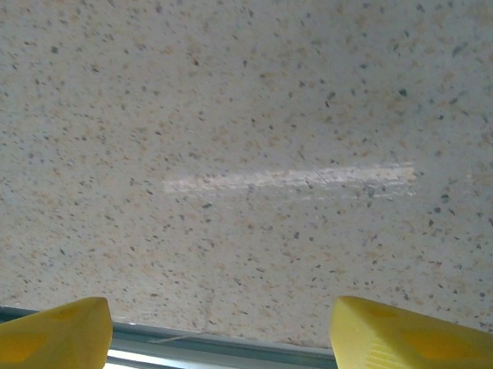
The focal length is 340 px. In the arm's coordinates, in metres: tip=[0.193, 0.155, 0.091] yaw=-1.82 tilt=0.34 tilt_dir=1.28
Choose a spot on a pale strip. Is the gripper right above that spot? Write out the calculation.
Pale strip: pixel (222, 361)
Spot straight below the gripper: (275, 187)
Gap right in the picture ≈ -0.030 m
Gap up in the picture ≈ -0.145 m
Picture right, in the arm's axes = (cos(yaw), sin(yaw)) = (cos(-1.82), sin(-1.82)) = (-0.247, -0.969)
Picture up, in the arm's axes = (-sin(yaw), cos(yaw)) = (0.969, -0.247)
Move = gap right · picture right + gap up · picture up = -0.030 · (-0.247, -0.969) + (-0.145) · (0.969, -0.247) = (-0.133, 0.065) m
New position = tip + move = (0.193, 0.155) + (-0.133, 0.065) = (0.060, 0.220) m
Distance to move = √((-0.133)² + 0.065²) = 0.148 m
Lined up (within 0.02 m)? 0.148 ≥ 0.02, so no
